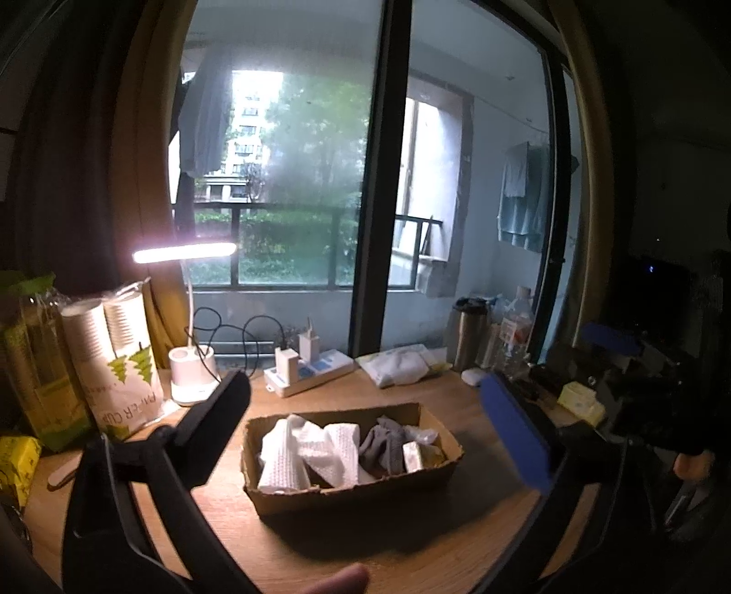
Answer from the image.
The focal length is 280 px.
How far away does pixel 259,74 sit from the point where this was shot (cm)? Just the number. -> 47.8
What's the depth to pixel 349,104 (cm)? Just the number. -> 59.1
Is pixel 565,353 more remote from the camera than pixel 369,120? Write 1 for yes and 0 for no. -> 0
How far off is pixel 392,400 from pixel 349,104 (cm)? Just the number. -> 69.7
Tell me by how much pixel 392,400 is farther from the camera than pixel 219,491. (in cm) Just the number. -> 26.0
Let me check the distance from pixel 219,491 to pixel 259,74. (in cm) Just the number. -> 81.0
